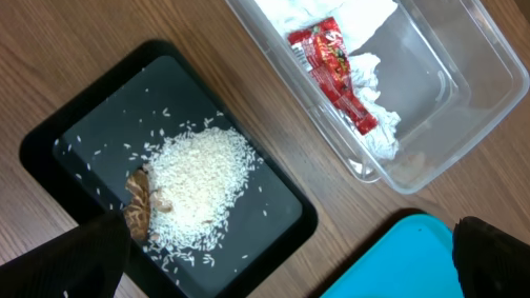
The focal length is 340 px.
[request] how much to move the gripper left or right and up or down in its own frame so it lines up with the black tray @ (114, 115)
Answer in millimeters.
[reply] The gripper should go 200 millimeters to the left and 99 millimeters down.
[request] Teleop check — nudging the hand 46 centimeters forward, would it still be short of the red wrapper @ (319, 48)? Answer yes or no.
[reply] No
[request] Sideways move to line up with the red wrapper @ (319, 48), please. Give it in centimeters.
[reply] About 2.7 centimeters to the right, I think.
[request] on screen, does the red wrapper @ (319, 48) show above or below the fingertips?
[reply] In the photo, the red wrapper @ (319, 48) is above the fingertips.
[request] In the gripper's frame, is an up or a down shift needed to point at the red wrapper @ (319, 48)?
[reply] Move down.
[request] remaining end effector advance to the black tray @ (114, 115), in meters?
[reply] 0.265 meters along the approach axis.
